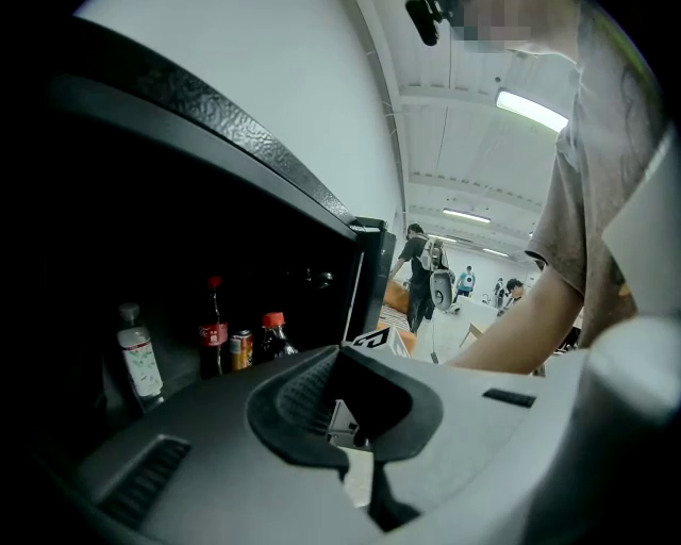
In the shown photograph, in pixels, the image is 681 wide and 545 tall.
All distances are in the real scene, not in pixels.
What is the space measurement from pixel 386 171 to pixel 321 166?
158.4 centimetres

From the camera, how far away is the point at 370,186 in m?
1.48

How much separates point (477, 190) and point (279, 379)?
3856mm

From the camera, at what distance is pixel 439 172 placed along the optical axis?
2.46 metres

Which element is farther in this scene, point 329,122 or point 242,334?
point 329,122

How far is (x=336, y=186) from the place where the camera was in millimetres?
926

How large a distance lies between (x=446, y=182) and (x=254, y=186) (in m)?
3.68

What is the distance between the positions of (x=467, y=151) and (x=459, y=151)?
130mm

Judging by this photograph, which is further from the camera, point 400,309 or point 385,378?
point 400,309

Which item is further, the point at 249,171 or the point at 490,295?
the point at 490,295

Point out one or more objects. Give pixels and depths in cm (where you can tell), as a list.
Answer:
- orange can (242, 349): 31.2 cm
- slim cola bottle (214, 330): 24.1 cm
- clear water bottle (137, 362)

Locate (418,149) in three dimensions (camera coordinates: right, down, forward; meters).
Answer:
(1.244, -1.949, 2.044)

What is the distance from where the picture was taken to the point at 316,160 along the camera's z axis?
0.69 metres

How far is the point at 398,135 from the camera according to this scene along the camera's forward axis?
1.66 metres

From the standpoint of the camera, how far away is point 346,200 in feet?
3.56

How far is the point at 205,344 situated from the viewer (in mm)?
232

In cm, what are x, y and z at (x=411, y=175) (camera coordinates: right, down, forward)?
(142.8, -195.6, 280.5)

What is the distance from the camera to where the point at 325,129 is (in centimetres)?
67.0
